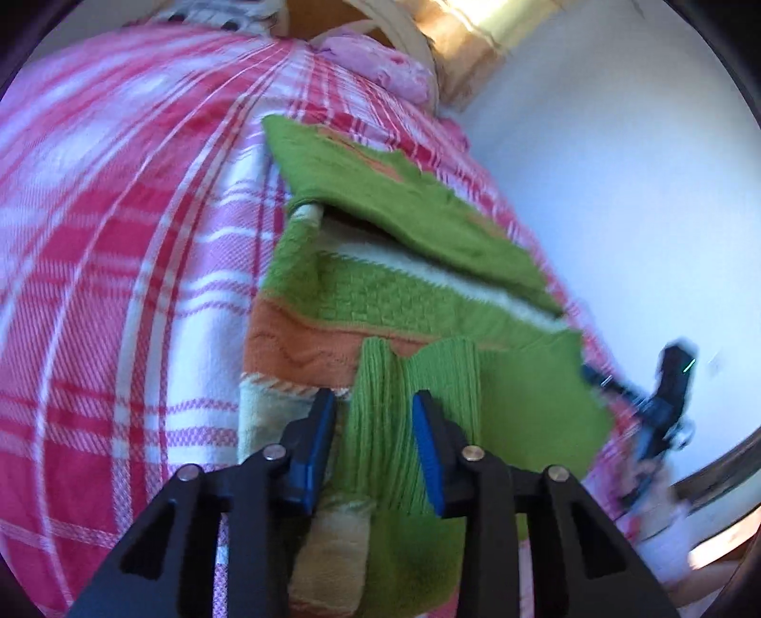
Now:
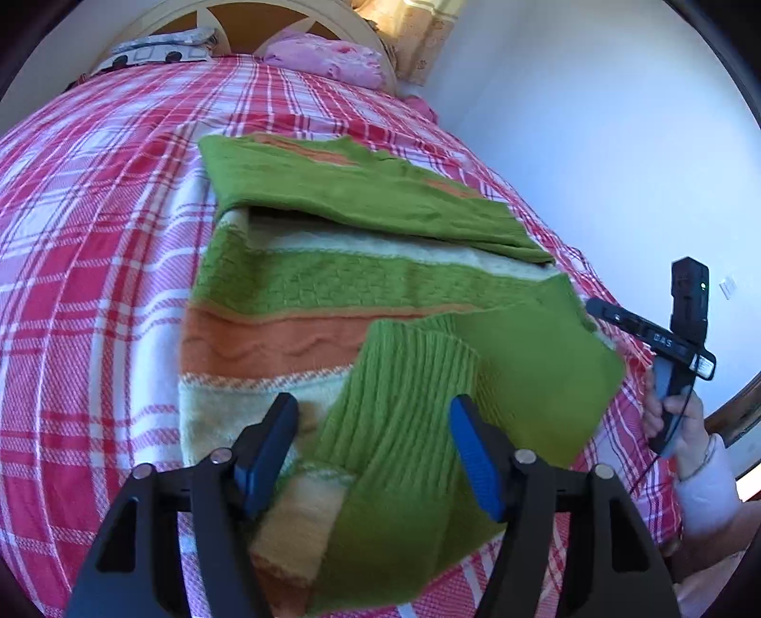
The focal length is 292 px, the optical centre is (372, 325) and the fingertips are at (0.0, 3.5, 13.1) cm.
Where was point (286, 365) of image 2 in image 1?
[350, 378]
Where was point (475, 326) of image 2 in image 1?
[503, 365]
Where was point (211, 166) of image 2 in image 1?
[281, 149]
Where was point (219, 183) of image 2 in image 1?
[295, 171]
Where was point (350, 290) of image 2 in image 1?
[409, 313]
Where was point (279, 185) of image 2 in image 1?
[352, 189]
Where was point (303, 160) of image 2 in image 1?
[365, 167]
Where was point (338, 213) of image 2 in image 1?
[403, 232]
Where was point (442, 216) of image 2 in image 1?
[484, 254]
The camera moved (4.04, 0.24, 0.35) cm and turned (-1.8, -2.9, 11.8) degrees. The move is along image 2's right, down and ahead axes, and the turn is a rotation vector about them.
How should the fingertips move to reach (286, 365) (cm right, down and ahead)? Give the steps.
Same point in image 1: (350, 378)
Lens distortion: small
With the camera's turn undone = (350, 378) rotated by (1.8, 2.9, -11.8) degrees = (375, 370)
Parallax in x = 375 - 286 = 89 px
Pixels from centre = 375 - 372 = 3 px
Depth = (focal length × move right - pixels from centre × move ahead) / parallax = (292 × 4.04 - 3 × 0.35) / 89 = (1179.68 - 1.05) / 89 = 1178.63 / 89 = 13.2 cm
Right of the camera ≈ -4.1 cm
Down from the camera ≈ 1.9 cm
Offset = (right, down, depth) - fingertips = (-4.1, 1.9, 13.2) - (0.0, 3.5, 13.1) = (-4.1, -1.6, 0.1) cm
Between the fingers? maybe
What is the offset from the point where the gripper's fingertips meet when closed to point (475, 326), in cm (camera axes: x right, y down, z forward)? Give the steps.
Same point in image 1: (503, 365)
Lens distortion: too large to triangulate
Depth ≈ 17.8 cm
Right of the camera ≈ 6.6 cm
Down from the camera ≈ 0.1 cm
Offset = (right, down, depth) - fingertips = (6.6, 0.1, 17.8) - (0.0, 3.5, 13.1) = (6.6, -3.4, 4.7) cm
Between the fingers? no
